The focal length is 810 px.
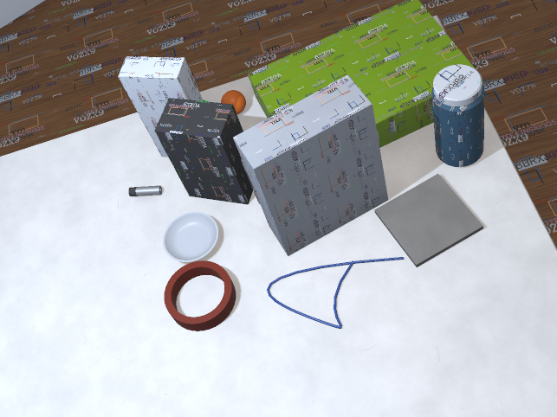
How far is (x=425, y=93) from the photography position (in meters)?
1.166

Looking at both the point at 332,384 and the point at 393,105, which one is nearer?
the point at 332,384

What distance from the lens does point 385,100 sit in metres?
1.175

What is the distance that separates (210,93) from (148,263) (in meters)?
0.321

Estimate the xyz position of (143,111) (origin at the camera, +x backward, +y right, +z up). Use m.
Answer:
(-1.181, -0.197, 0.142)

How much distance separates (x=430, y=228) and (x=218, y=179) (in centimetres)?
30.2

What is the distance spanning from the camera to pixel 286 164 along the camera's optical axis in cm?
98.3

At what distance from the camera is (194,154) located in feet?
3.660

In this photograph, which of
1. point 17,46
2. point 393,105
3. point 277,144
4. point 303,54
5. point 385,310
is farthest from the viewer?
point 17,46

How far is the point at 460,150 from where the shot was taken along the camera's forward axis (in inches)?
43.99

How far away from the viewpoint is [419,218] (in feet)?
3.667

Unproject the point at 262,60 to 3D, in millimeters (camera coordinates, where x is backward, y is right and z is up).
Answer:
(-2305, -47, 422)

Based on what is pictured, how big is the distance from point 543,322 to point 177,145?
0.527 m

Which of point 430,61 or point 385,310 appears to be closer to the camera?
point 385,310

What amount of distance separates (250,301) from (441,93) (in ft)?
1.229

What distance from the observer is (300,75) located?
123.4cm

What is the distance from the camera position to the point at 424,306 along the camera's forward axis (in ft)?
3.462
